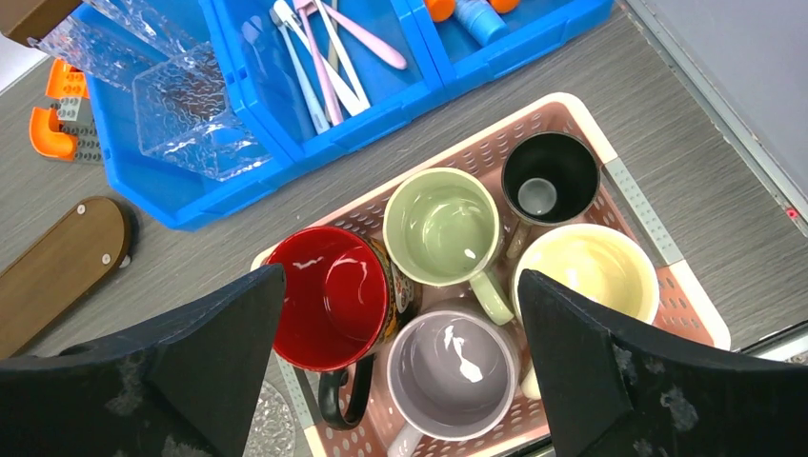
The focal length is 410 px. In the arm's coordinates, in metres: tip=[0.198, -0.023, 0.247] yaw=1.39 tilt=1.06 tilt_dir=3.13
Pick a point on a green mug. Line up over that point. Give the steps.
Green mug: pixel (441, 230)
Spot straight below the gripper: (462, 285)
Error right in the picture ~ -0.032 m
Error up in the picture ~ 0.053 m
Picture right, in the arm's axes = (cos(yaw), sin(yaw)) = (cos(1.39), sin(1.39)) = (0.180, 0.984)
Picture up, in the arm's axes = (-sin(yaw), cos(yaw)) = (-0.984, 0.180)
Move = error right * picture right + error up * picture up = -0.032 * (0.180, 0.984) + 0.053 * (-0.984, 0.180) = (-0.058, -0.022) m
Goal = tip + move = (0.198, -0.023) + (-0.058, -0.022) = (0.140, -0.045) m
Distance to move = sqrt((-0.058)**2 + (-0.022)**2) = 0.062 m
Lined up before the move (within 0.02 m)? 0.062 >= 0.02, so no
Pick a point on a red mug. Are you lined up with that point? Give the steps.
Red mug: pixel (352, 300)
Spot straight below the gripper: (462, 285)
Error right in the picture ~ -0.120 m
Error up in the picture ~ -0.012 m
Picture right, in the arm's axes = (cos(yaw), sin(yaw)) = (cos(1.39), sin(1.39)) = (0.180, 0.984)
Picture up, in the arm's axes = (-sin(yaw), cos(yaw)) = (-0.984, 0.180)
Move = error right * picture right + error up * picture up = -0.120 * (0.180, 0.984) + (-0.012) * (-0.984, 0.180) = (-0.010, -0.120) m
Goal = tip + move = (0.198, -0.023) + (-0.010, -0.120) = (0.188, -0.143) m
Distance to move = sqrt((-0.010)**2 + (-0.120)**2) = 0.120 m
Lined up (within 0.02 m)? 0.120 >= 0.02, so no
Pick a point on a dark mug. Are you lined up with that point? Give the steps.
Dark mug: pixel (551, 170)
Spot straight below the gripper: (462, 285)
Error right in the picture ~ 0.067 m
Error up in the picture ~ 0.097 m
Picture right, in the arm's axes = (cos(yaw), sin(yaw)) = (cos(1.39), sin(1.39)) = (0.180, 0.984)
Picture up, in the arm's axes = (-sin(yaw), cos(yaw)) = (-0.984, 0.180)
Move = error right * picture right + error up * picture up = 0.067 * (0.180, 0.984) + 0.097 * (-0.984, 0.180) = (-0.083, 0.083) m
Goal = tip + move = (0.198, -0.023) + (-0.083, 0.083) = (0.115, 0.060) m
Distance to move = sqrt((-0.083)**2 + 0.083**2) = 0.117 m
Lined up (within 0.02 m)? 0.117 >= 0.02, so no
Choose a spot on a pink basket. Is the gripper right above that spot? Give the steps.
Pink basket: pixel (688, 318)
Spot straight below the gripper: (462, 285)
Error right in the picture ~ 0.146 m
Error up in the picture ~ -0.022 m
Picture right, in the arm's axes = (cos(yaw), sin(yaw)) = (cos(1.39), sin(1.39)) = (0.180, 0.984)
Picture up, in the arm's axes = (-sin(yaw), cos(yaw)) = (-0.984, 0.180)
Move = error right * picture right + error up * picture up = 0.146 * (0.180, 0.984) + (-0.022) * (-0.984, 0.180) = (0.048, 0.140) m
Goal = tip + move = (0.198, -0.023) + (0.048, 0.140) = (0.246, 0.117) m
Distance to move = sqrt(0.048**2 + 0.140**2) = 0.148 m
Lined up (within 0.02 m)? 0.148 >= 0.02, so no
